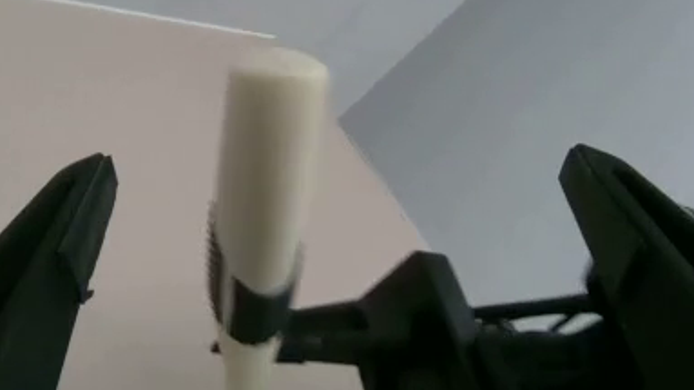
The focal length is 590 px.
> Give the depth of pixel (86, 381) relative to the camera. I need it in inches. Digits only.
15.1
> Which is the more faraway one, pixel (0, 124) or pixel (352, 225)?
pixel (352, 225)
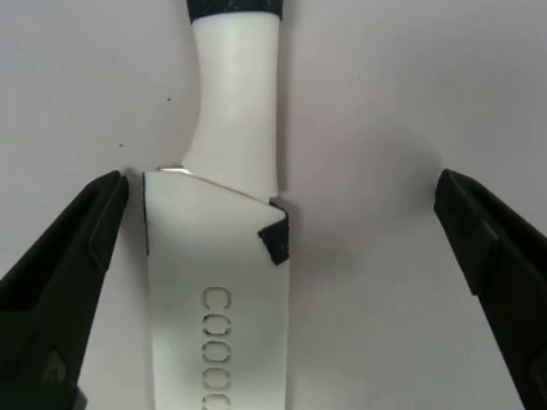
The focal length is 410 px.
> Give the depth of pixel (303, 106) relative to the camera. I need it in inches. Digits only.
5.0
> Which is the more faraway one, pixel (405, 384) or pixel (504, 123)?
pixel (405, 384)
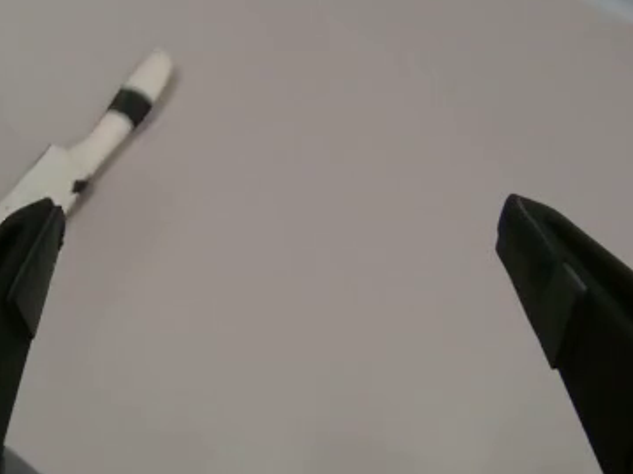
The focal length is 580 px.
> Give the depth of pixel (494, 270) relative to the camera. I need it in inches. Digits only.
14.8
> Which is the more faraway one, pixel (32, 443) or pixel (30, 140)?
pixel (30, 140)
